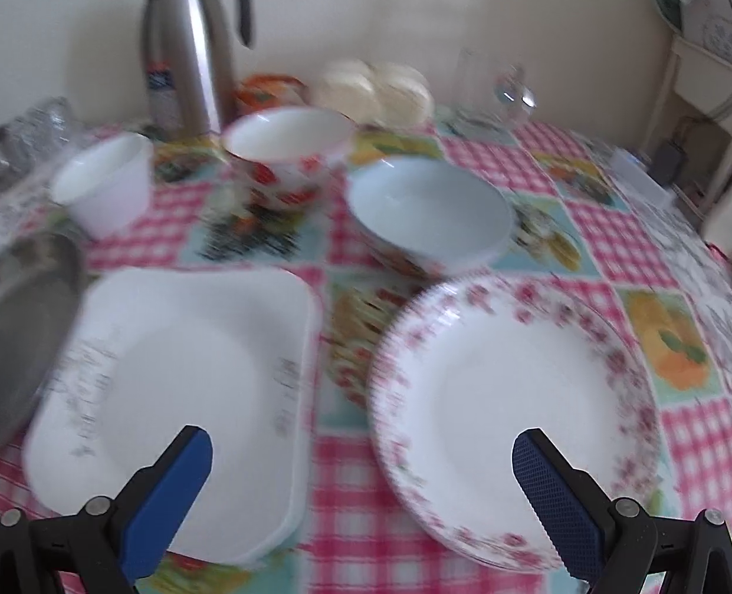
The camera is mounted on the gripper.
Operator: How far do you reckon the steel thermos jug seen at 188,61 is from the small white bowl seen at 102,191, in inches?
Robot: 8.8 in
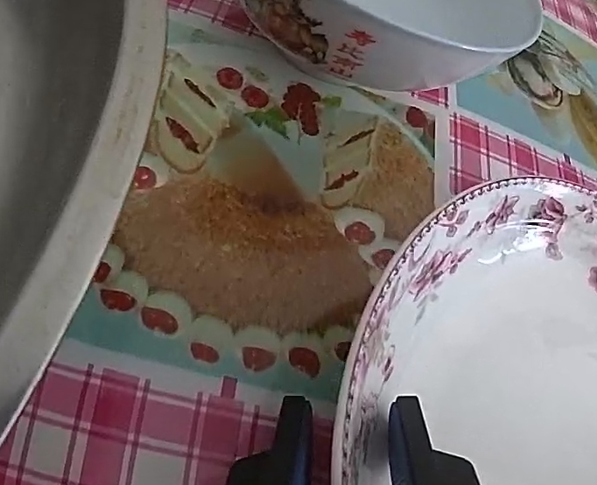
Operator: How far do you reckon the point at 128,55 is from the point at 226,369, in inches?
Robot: 3.0 in
